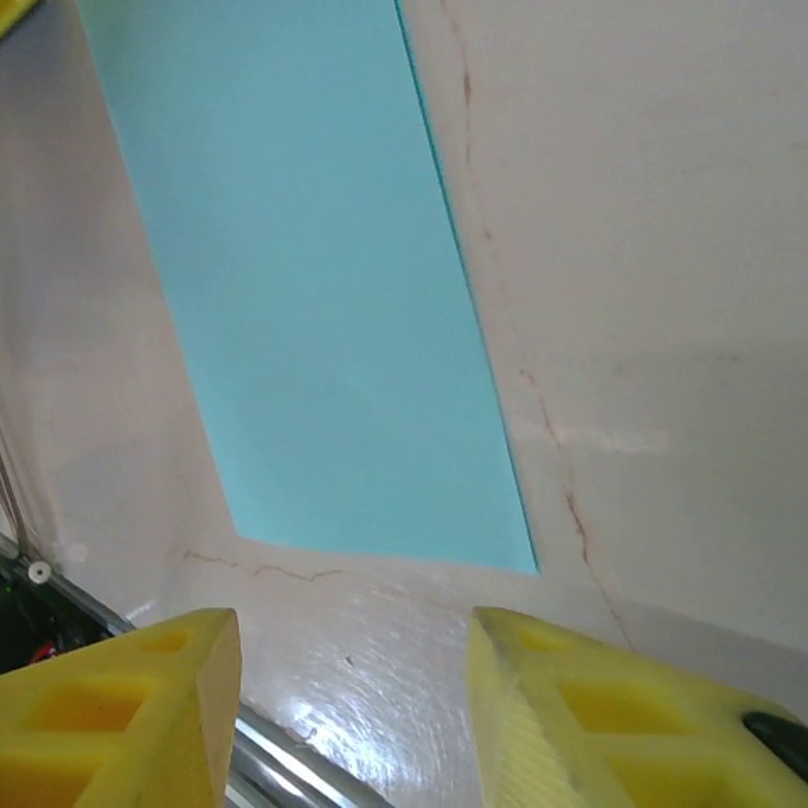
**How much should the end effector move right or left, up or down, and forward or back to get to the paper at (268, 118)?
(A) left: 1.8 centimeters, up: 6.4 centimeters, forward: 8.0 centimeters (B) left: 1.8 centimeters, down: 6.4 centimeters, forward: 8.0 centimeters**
A

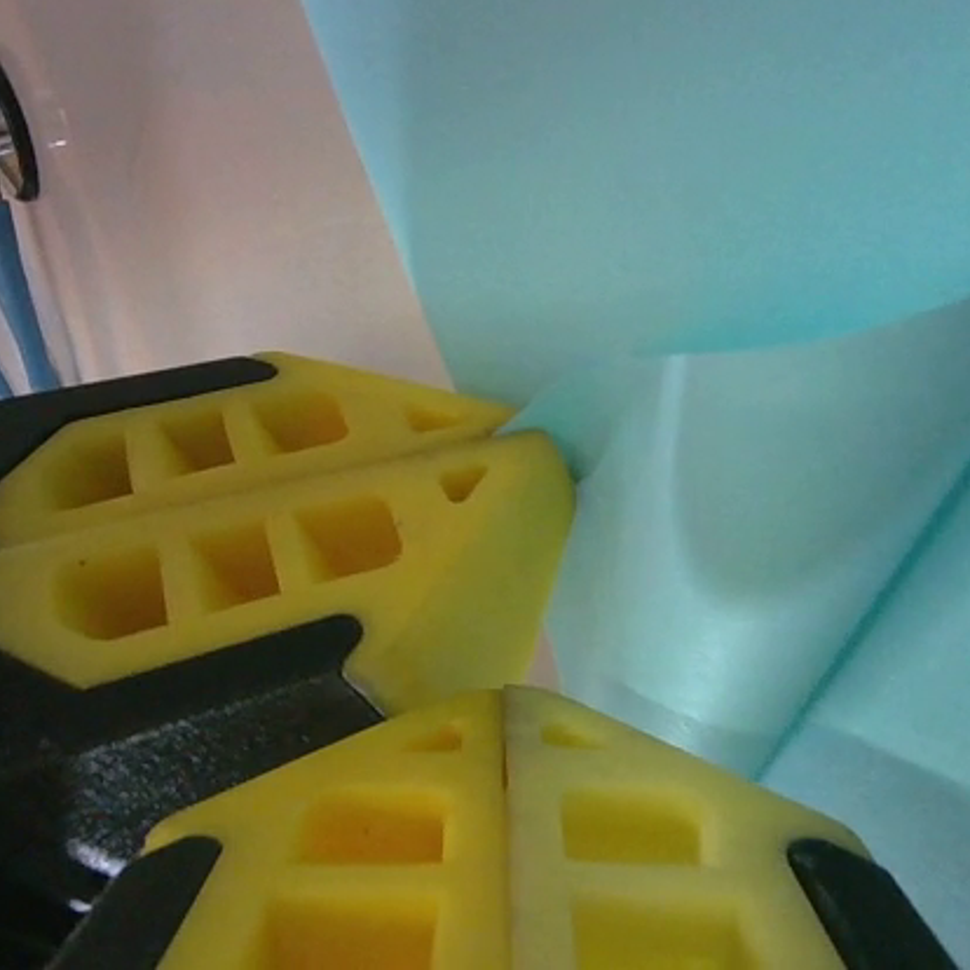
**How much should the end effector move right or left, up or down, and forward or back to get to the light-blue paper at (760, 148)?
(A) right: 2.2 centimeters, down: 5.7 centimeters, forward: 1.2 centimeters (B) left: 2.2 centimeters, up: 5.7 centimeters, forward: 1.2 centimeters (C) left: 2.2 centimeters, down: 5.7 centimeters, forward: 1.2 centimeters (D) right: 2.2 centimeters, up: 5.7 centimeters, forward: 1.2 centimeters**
D

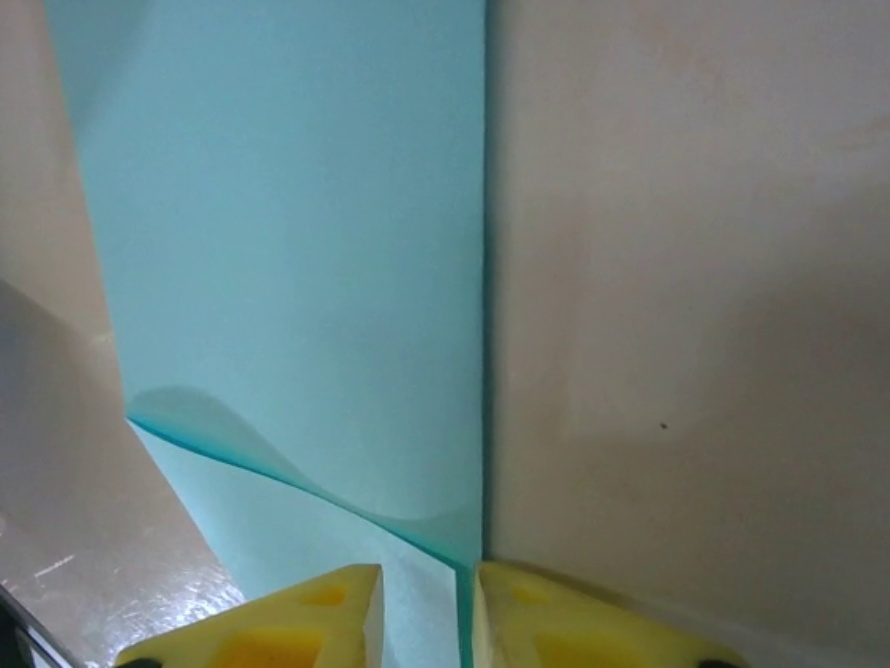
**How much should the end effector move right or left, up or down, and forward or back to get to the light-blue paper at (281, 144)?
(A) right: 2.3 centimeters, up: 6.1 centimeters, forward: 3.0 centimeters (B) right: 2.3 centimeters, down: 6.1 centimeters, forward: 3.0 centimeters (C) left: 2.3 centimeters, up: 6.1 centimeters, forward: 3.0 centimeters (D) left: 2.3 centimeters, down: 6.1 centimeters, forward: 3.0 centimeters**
C

